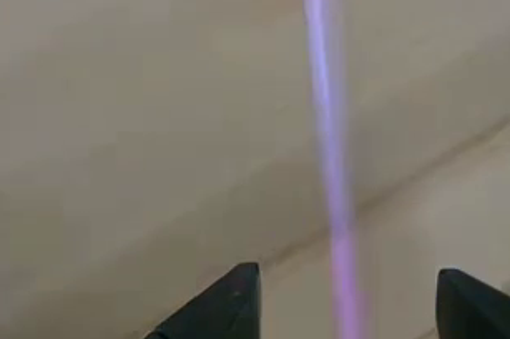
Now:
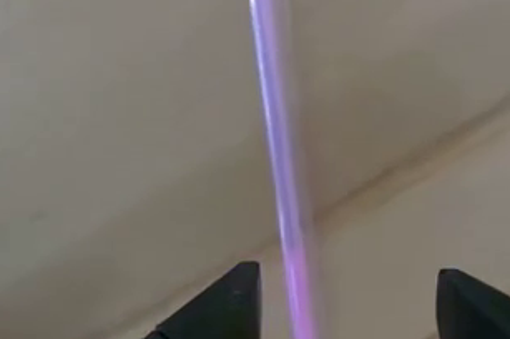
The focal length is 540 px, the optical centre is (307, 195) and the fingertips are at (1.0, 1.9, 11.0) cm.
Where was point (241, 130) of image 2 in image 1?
[296, 140]
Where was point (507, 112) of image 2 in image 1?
[503, 130]
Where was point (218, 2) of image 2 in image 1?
[286, 36]
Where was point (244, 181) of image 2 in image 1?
[298, 181]
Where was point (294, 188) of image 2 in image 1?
[341, 183]
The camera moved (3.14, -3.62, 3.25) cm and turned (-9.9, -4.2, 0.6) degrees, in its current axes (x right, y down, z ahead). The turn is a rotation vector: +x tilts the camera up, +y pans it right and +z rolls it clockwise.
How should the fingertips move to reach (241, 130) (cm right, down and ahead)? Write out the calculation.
Match in image 1: (296, 140)
Lens distortion: small
With the camera's turn undone = (296, 140) rotated by (9.9, 4.2, -0.6) degrees = (335, 43)
Parallax in x = 335 - 241 = 94 px
Pixels from centre = 335 - 307 = 28 px
Depth = (focal length * move right - pixels from centre * move ahead) / parallax = (540 * 3.14 - 28 * 3.25) / 94 = (1695.6 - 91) / 94 = 1604.6 / 94 = 17.1 cm
Right of the camera = (x - centre x) * depth / focal length = (241 - 307) * 17.1 / 540 = -2.1 cm
Down from the camera = (y - centre y) * depth / focal length = (130 - 195) * 17.1 / 540 = -2.1 cm
From the fingertips = (right, down, depth) - fingertips = (-2.1, -2.1, 17.1) - (1.0, 1.9, 11.0) = (-3.1, -4.0, 6.1) cm
Between the fingers? no
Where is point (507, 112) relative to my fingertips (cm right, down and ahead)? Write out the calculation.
Match in image 1: (503, 130)
Lens distortion: small
With the camera's turn undone = (503, 130) rotated by (9.9, 4.2, -0.6) degrees = (556, 26)
Parallax in y = 26 - 112 = -86 px
Pixels from centre = 26 - 195 = -169 px
Depth = (focal length * move down - pixels from centre * move ahead) / parallax = (540 * (-3.62) - (-169) * 3.25) / (-86) = (-1954.8 - (-549.25)) / (-86) = -1405.55 / (-86) = 16.3 cm
Right of the camera = (x - centre x) * depth / focal length = (507 - 307) * 16.3 / 540 = 6.0 cm
Down from the camera = (y - centre y) * depth / focal length = (112 - 195) * 16.3 / 540 = -2.5 cm
From the fingertips = (right, down, depth) - fingertips = (6.0, -2.5, 16.3) - (1.0, 1.9, 11.0) = (5.0, -4.4, 5.3) cm
Between the fingers? no
